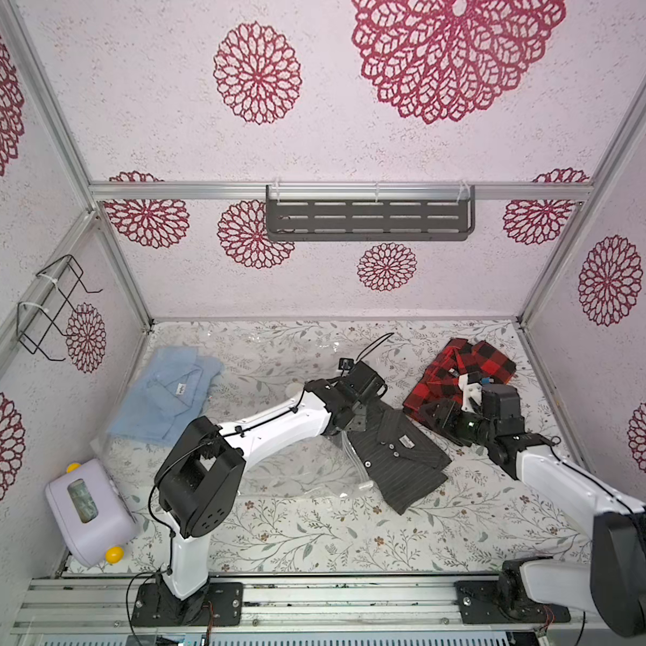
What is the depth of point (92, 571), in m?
0.800
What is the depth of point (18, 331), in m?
0.706
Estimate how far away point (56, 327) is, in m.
0.797
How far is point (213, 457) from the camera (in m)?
0.532
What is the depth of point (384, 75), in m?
0.781
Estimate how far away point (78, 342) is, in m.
0.943
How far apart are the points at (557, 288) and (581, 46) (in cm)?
57.5
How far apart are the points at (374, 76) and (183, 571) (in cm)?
94.1
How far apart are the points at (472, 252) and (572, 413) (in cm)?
51.2
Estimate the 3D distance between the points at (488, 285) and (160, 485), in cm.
105.1
